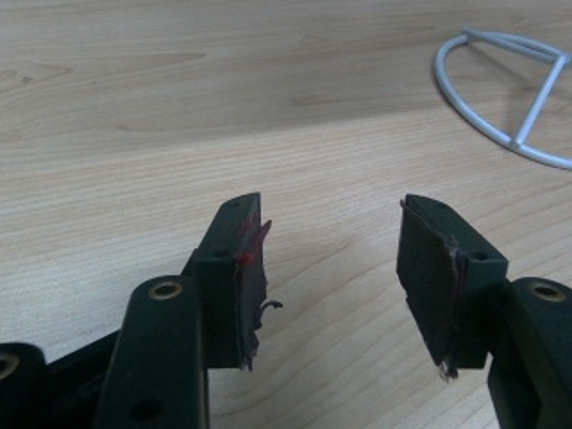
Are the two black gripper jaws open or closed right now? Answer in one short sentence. The gripper jaws are open, with a gap between them.
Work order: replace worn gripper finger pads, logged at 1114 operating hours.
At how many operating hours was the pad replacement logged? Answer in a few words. 1114 operating hours
what is distance of the table at [97, 134] to the camera
Roughly is fine. Tell me briefly. Looks like 18 cm.
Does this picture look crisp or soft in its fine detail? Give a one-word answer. Soft
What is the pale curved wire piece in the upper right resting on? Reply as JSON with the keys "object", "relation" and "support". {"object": "pale curved wire piece", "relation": "on", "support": "wood-grain tabletop"}
